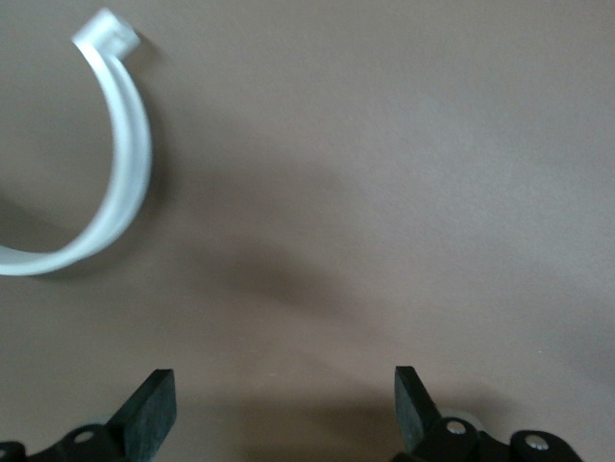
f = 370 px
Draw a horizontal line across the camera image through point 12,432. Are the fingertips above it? Yes.
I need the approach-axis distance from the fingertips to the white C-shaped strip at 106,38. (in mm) It's 46 millimeters.
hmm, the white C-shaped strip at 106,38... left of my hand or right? left
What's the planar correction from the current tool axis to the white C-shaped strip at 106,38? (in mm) Go 98 millimeters to the left and 163 millimeters up.
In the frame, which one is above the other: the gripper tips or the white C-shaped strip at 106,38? The white C-shaped strip at 106,38 appears above the gripper tips in the frame.
